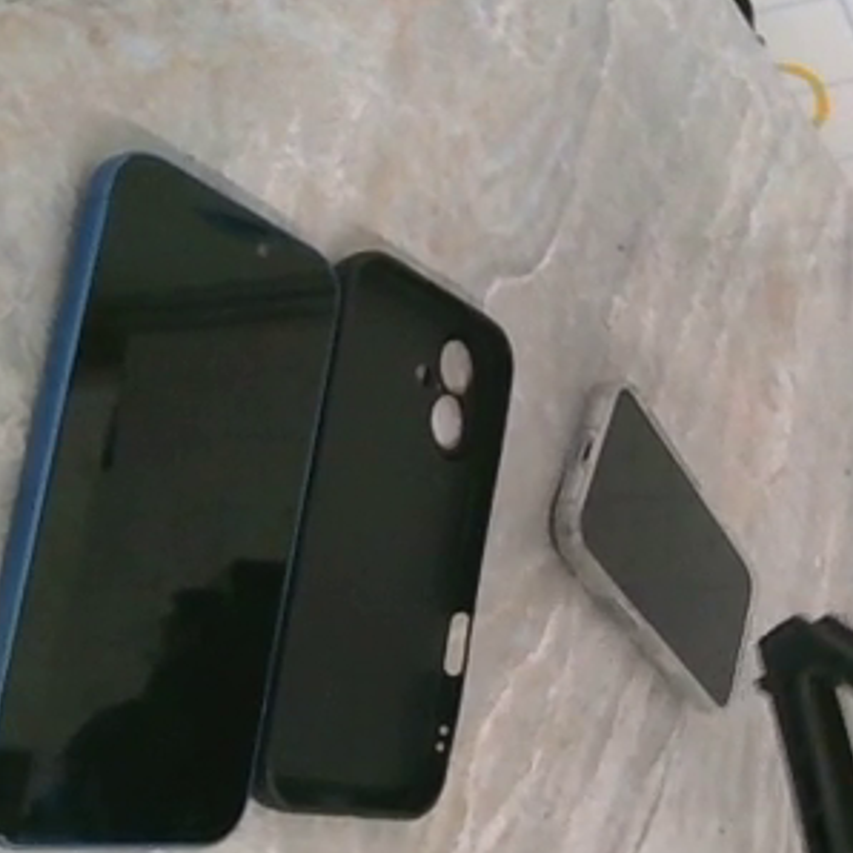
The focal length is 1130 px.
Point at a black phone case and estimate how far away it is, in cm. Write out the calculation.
Position in the image: (399, 505)
Opposite edges: (345, 810), (433, 285)
Size in pixels = sqrt((433 - 345)**2 + (810 - 285)**2) = 532 px
Physical size ~ 15.1 cm
Distance from the camera = focal length * physical size / size in pixels = 1130 * 15.1 / 532 = 32.1 cm
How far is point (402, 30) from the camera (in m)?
0.323
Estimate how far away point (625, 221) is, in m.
0.437
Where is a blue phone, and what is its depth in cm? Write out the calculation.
Position in the image: (121, 705)
Opposite edges: (90, 846), (224, 196)
Size in pixels = sqrt((224 - 90)**2 + (846 - 196)**2) = 664 px
Physical size ~ 14.6 cm
Distance from the camera = focal length * physical size / size in pixels = 1130 * 14.6 / 664 = 24.8 cm
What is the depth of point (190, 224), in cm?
24.8
